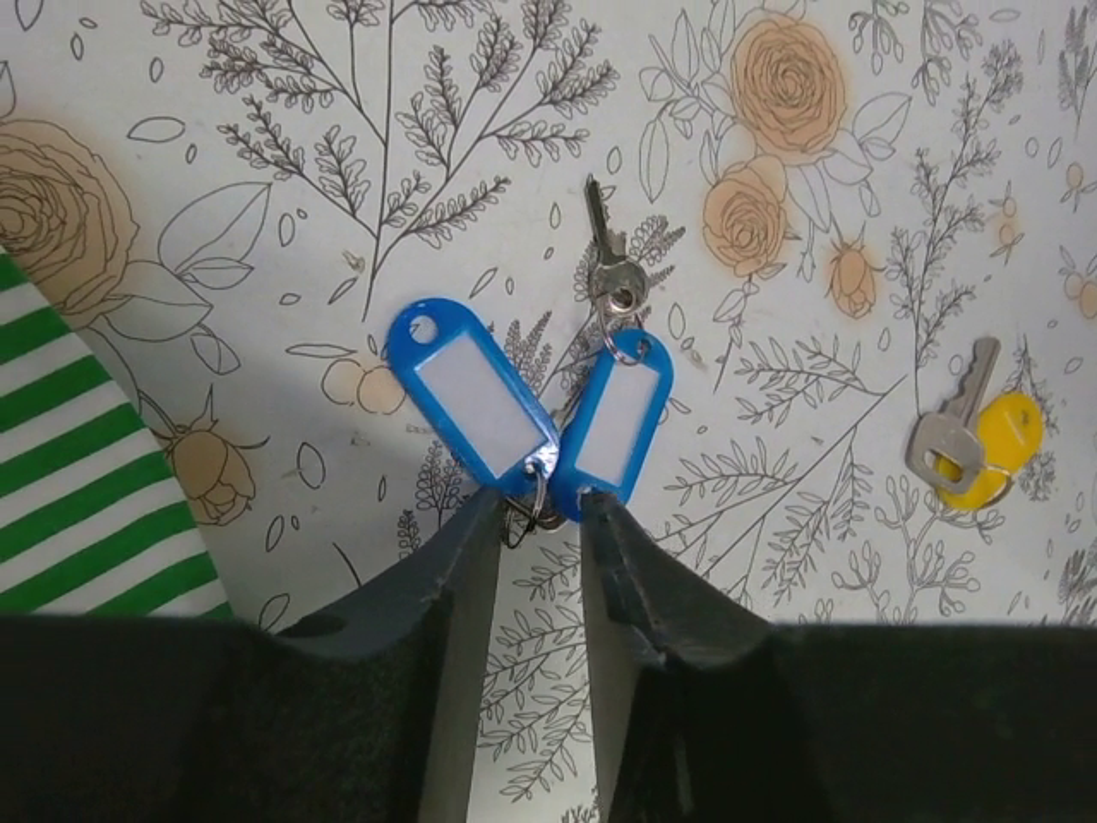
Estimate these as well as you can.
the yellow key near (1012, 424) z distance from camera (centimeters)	21.1
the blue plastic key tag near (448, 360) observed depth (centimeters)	14.6
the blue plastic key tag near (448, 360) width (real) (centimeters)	2.2
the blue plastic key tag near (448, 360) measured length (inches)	1.9
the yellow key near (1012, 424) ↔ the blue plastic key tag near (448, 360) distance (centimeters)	18.2
